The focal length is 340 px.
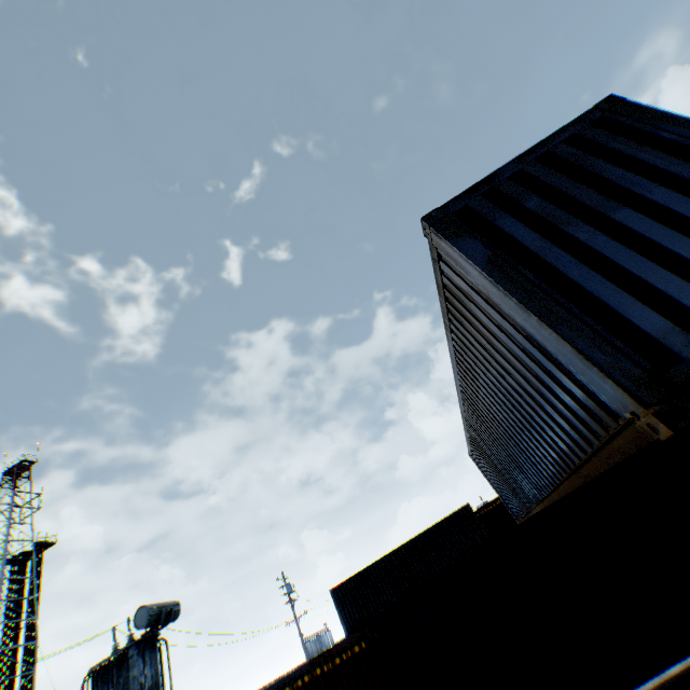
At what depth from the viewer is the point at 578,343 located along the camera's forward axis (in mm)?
2764

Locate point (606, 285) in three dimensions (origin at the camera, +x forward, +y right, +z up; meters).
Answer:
(2.93, 2.22, 0.51)

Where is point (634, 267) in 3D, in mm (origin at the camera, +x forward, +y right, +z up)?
(2928, 2457, 654)

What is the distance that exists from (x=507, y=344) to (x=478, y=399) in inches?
127

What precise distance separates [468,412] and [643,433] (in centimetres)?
638

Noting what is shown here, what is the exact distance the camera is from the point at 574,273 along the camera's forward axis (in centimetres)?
308

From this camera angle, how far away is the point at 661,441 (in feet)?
7.99

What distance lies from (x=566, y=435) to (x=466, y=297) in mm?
1998

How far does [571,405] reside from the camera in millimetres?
3473

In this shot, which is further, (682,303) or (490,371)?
(490,371)

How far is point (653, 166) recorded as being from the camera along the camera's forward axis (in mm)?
3348

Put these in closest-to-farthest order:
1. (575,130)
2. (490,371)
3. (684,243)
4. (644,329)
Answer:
(644,329)
(684,243)
(575,130)
(490,371)

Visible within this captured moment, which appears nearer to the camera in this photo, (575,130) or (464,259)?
(464,259)

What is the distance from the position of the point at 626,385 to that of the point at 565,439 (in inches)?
74.9

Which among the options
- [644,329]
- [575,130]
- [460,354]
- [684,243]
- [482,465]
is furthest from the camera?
[482,465]

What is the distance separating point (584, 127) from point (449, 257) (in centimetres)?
209

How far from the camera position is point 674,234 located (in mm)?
2949

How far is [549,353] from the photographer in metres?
3.31

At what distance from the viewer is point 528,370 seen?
3.96 metres

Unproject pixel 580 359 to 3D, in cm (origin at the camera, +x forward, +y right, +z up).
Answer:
(275, 188, -12)

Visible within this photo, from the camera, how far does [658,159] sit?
3365 millimetres

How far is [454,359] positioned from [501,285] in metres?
3.68

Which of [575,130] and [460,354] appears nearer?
[575,130]
